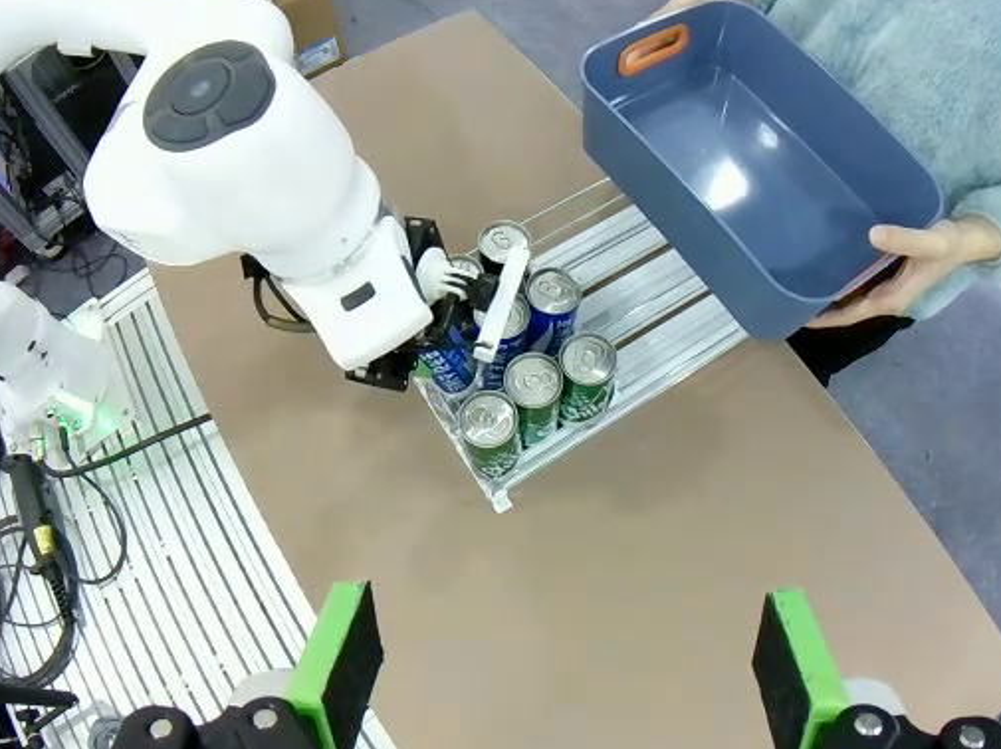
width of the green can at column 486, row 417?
1.9 inches
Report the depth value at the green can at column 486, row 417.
23.9 inches
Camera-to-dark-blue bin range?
24.1 inches
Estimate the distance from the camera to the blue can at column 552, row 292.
25.4 inches
